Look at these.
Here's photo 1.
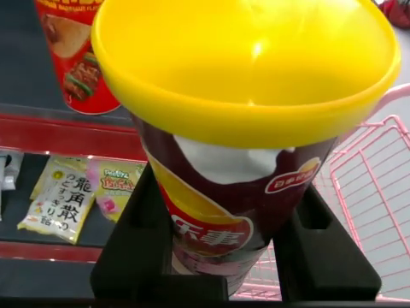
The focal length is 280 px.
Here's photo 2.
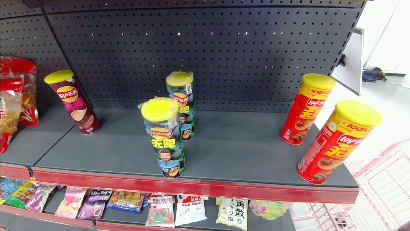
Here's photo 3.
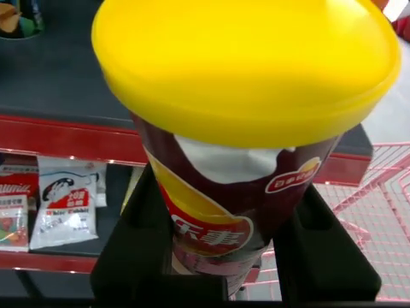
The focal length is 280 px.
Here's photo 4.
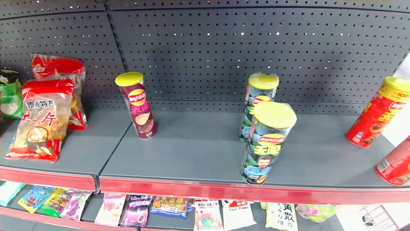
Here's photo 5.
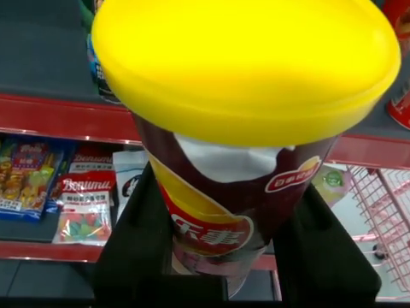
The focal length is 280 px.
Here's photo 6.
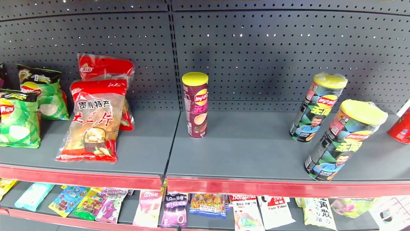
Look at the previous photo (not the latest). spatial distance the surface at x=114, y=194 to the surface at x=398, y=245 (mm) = 621
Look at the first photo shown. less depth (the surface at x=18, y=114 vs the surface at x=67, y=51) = surface at x=67, y=51
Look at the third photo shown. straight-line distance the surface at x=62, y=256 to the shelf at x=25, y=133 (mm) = 418
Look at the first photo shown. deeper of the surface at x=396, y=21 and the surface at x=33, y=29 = surface at x=396, y=21
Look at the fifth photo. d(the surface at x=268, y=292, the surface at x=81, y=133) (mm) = 934
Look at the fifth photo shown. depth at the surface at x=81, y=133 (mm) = 300
